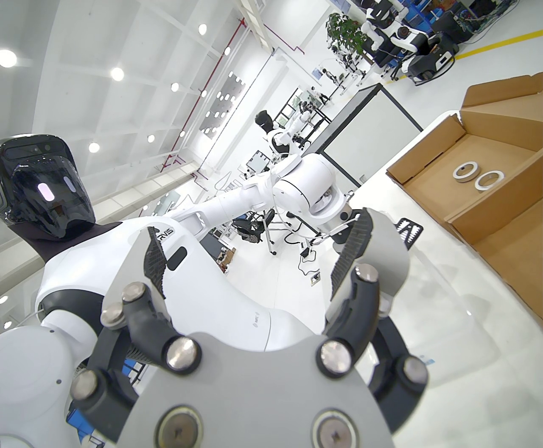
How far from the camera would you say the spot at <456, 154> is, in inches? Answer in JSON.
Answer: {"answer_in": 19.1}
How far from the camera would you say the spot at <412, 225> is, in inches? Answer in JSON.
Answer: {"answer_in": 11.5}
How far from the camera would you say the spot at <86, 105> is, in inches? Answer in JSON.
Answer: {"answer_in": 126.9}
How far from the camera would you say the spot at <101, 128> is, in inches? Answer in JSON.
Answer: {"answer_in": 146.7}
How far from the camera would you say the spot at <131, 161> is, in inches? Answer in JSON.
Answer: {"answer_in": 195.2}
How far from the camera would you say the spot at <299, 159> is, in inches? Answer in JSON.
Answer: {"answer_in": 13.9}
